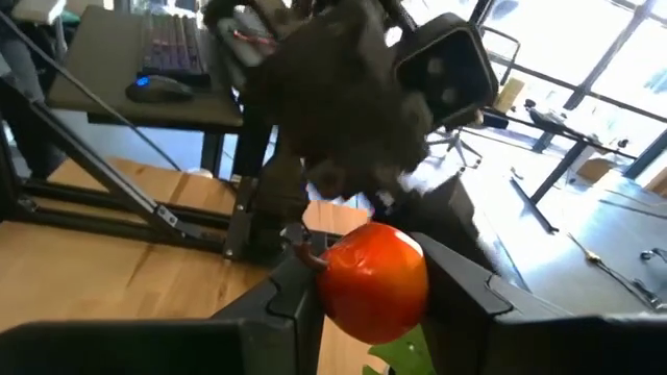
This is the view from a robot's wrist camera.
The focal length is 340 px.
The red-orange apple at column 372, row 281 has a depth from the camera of 75 mm.
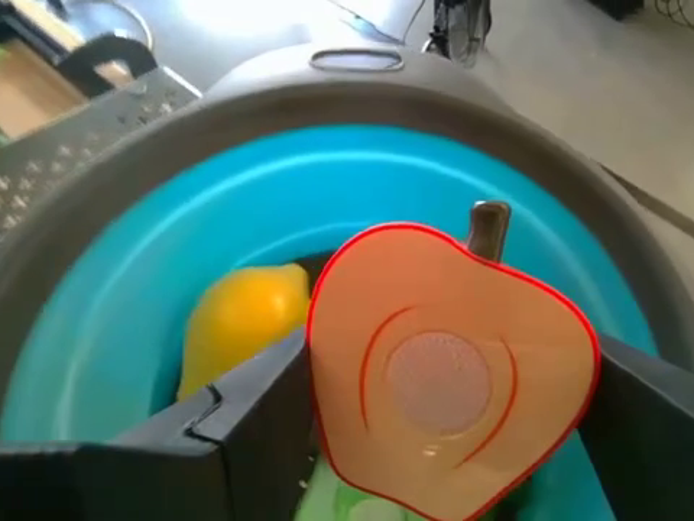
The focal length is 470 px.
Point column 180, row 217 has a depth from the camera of 169 mm.
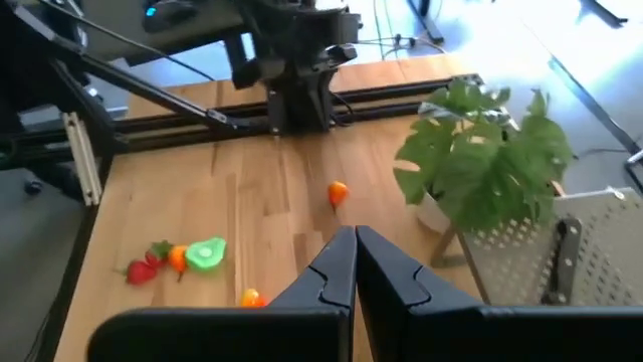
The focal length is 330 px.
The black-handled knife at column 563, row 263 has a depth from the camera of 310 mm.
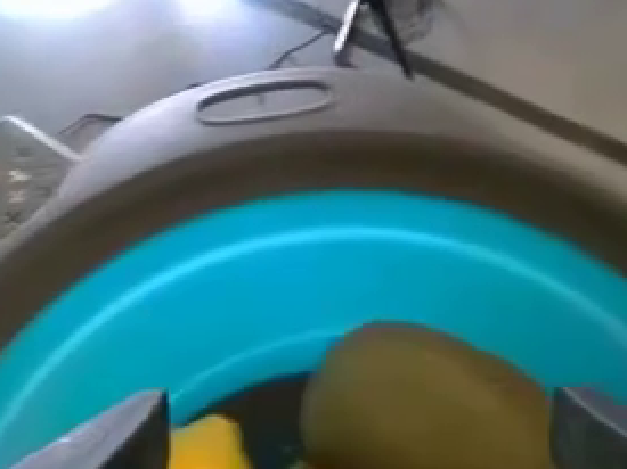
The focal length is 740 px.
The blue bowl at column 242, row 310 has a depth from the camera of 193 mm.
